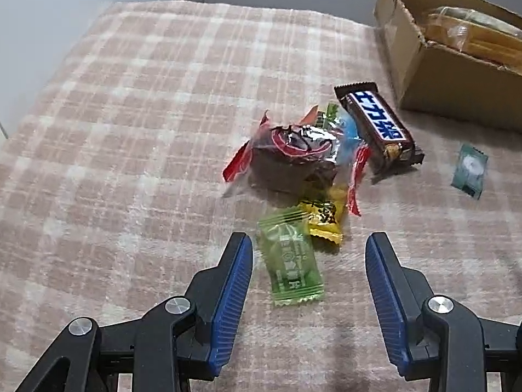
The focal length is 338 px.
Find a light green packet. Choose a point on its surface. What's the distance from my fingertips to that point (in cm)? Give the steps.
Where the fingertips would meet: pixel (308, 243), depth ≈ 13.1 cm
Light green packet: pixel (291, 265), depth ≈ 15.2 cm
Forward = object depth − fingertip depth = 15.2 − 13.1 = 2.1 cm
Right of the fingertips ≈ -0.8 cm
Down from the fingertips ≈ 1.6 cm
Straight-line distance = √(forward² + right² + down²) = √(2.1² + (-0.8)² + 1.6²) = 2.8 cm
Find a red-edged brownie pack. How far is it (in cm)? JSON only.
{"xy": [294, 155], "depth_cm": 17.0}
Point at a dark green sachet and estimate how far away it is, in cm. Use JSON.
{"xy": [469, 171], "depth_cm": 22.6}
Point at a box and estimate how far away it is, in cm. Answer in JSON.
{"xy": [458, 86], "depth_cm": 23.6}
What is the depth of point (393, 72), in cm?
27.4
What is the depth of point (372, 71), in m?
0.289
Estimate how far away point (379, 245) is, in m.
0.107
